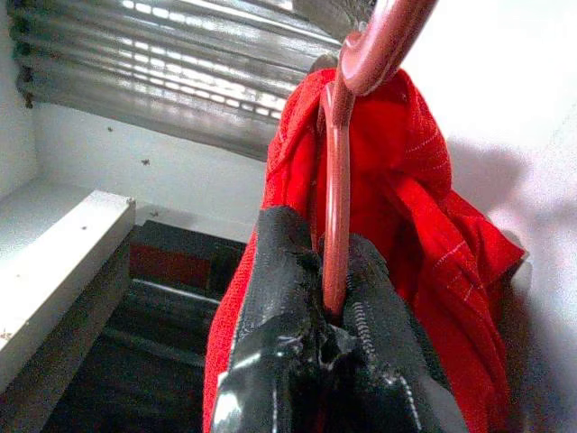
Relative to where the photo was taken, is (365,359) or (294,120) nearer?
(365,359)

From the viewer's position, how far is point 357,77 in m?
0.061

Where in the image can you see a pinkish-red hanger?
(335, 207)

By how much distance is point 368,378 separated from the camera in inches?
2.16

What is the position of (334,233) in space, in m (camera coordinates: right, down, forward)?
(0.009, 0.004, 0.069)

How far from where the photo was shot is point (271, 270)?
66 millimetres

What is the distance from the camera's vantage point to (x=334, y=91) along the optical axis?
0.230ft

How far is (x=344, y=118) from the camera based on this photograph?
73mm

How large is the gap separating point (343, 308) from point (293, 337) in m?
0.014

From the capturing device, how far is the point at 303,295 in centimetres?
6.1

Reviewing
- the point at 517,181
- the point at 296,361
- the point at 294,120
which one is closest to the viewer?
the point at 296,361

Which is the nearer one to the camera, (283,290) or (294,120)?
(283,290)

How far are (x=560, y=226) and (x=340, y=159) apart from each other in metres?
0.108

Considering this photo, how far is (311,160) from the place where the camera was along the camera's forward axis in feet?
0.377

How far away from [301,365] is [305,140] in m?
0.076

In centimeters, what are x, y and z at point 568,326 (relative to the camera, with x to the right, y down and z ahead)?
(9.2, 3.7, 11.8)

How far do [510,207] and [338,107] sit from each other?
0.127 meters

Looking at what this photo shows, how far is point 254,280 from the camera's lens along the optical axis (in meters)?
0.067
